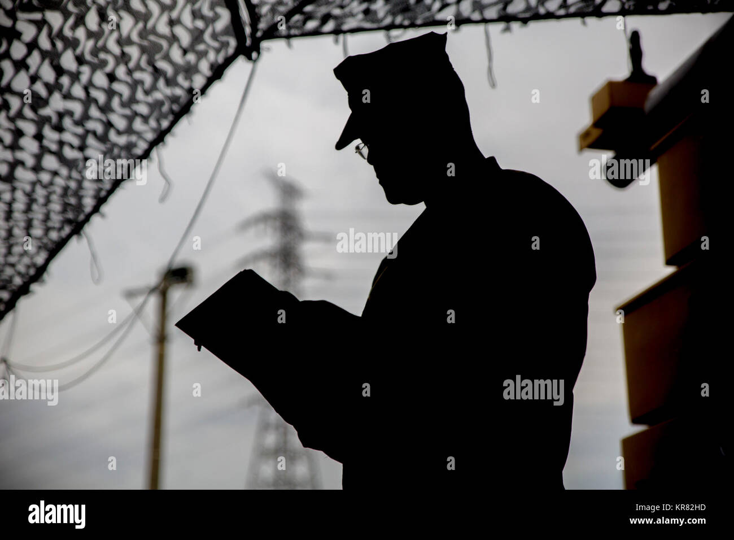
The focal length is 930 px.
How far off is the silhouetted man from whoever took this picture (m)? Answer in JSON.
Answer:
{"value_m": 1.58}
